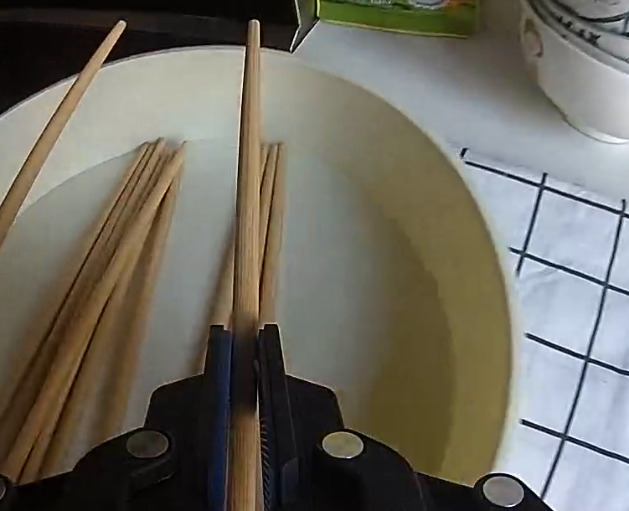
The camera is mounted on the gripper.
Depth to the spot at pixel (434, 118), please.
roughly 30.8 cm

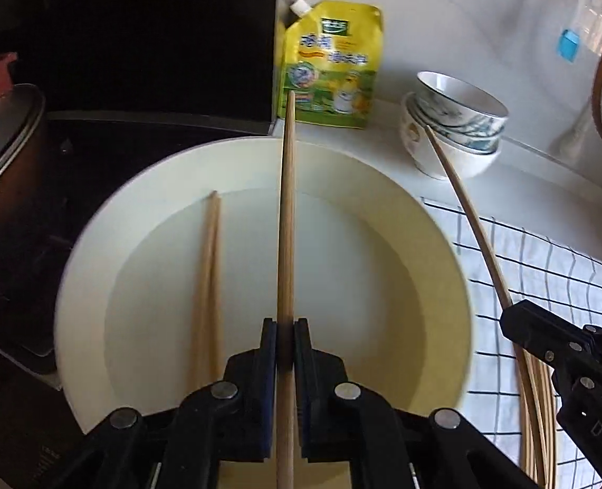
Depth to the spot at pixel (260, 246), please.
roughly 27.3 cm

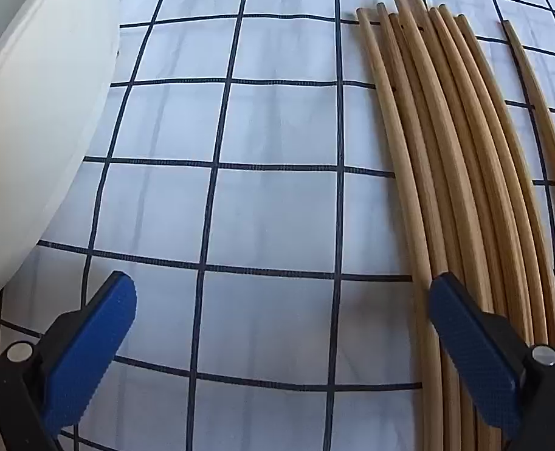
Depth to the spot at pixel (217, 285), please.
roughly 12.7 cm

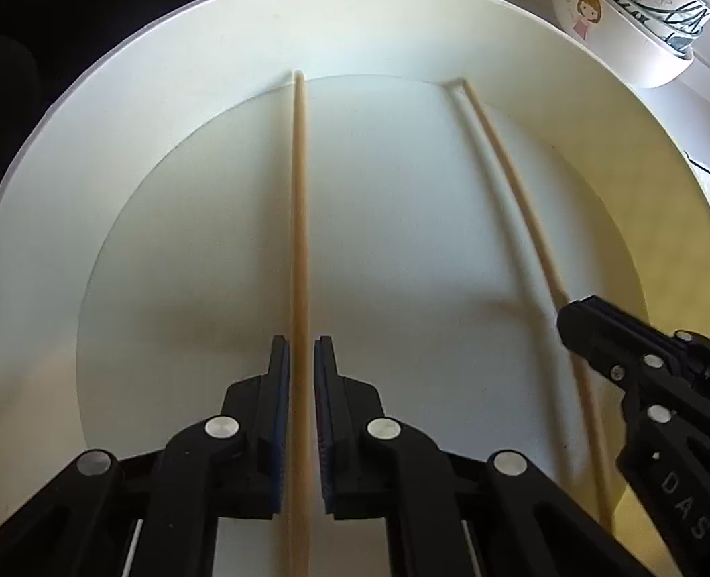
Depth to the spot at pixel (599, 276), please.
roughly 17.6 cm

